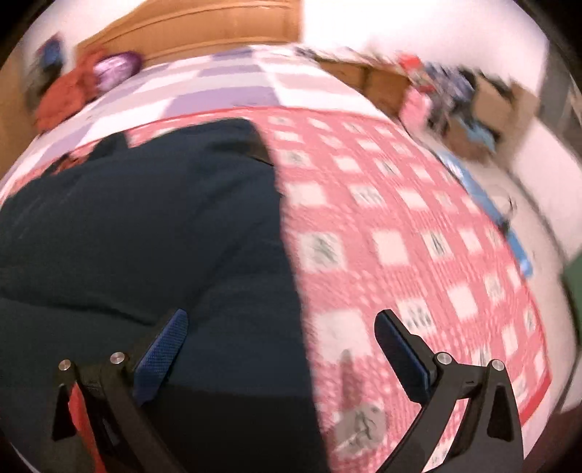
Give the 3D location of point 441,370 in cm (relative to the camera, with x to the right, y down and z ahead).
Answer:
(5.6, 4.5, 5.6)

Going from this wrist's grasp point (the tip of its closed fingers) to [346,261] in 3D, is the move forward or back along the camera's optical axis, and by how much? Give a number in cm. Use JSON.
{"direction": "forward", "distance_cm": 6.1}

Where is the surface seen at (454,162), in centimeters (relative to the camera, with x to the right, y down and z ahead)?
(67.4, -32.7, 66.3)

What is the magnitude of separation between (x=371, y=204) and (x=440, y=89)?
2.36m

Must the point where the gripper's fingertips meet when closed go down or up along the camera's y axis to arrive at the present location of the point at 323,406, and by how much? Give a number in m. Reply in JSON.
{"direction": "down", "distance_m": 0.069}

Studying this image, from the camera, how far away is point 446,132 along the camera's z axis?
1.54 meters

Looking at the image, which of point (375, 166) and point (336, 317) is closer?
point (336, 317)

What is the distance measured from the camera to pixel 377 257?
19.7cm

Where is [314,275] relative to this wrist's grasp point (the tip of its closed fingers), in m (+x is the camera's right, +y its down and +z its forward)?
(0.022, -0.011, 0.049)

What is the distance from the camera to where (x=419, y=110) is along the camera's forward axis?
1.43 metres

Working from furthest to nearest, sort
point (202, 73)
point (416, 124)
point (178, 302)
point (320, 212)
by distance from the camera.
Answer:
point (416, 124)
point (202, 73)
point (320, 212)
point (178, 302)

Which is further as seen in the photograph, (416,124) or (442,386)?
(416,124)

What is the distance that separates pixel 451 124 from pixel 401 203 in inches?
84.43

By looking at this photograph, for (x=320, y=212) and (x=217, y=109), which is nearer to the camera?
(x=320, y=212)

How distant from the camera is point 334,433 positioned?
10.5 centimetres

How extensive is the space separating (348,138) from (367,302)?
0.30 metres

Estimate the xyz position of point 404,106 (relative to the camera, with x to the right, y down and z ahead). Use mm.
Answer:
(1062, -1236, 1504)

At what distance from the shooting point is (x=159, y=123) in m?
0.38

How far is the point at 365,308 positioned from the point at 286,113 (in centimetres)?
40.9

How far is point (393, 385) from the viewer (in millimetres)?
126

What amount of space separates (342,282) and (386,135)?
1.241ft

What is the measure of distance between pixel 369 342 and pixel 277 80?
79.0cm

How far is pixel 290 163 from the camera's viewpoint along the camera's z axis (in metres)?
0.28

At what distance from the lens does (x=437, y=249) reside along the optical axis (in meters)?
0.21

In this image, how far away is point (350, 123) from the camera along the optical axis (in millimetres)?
407

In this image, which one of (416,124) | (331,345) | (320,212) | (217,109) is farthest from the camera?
(416,124)

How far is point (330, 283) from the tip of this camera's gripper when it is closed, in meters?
0.06
